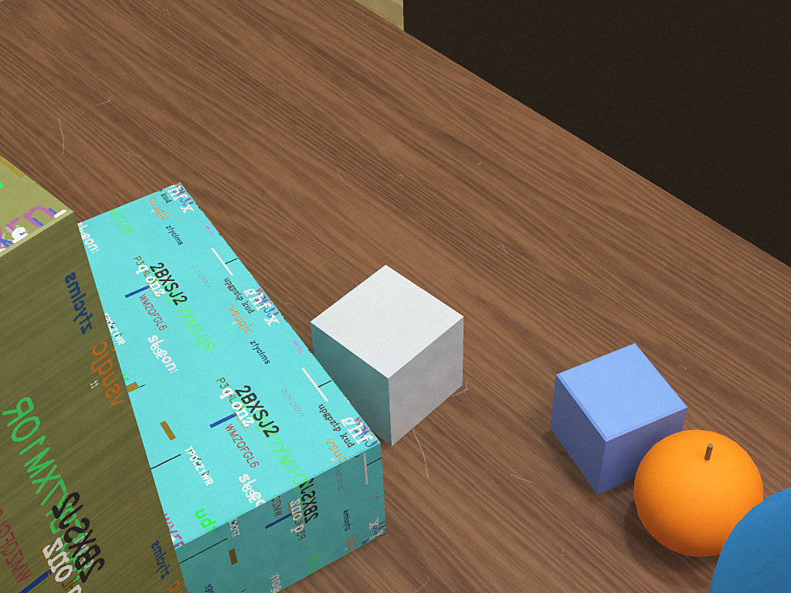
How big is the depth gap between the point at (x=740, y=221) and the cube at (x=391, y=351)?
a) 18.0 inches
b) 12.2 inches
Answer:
a
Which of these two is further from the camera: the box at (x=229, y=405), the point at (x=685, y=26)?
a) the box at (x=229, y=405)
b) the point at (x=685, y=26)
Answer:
b
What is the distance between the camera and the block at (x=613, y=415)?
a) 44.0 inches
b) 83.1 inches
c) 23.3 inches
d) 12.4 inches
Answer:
c
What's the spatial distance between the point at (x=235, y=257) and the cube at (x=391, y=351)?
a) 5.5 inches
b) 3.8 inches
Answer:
b
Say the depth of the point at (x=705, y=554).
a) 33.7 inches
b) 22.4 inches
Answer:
b
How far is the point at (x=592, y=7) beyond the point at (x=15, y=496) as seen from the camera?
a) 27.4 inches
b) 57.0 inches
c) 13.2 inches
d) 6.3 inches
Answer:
a
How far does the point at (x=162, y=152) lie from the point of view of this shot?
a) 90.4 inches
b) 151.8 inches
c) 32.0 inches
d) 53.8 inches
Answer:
c
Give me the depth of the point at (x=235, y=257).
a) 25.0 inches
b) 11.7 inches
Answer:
a
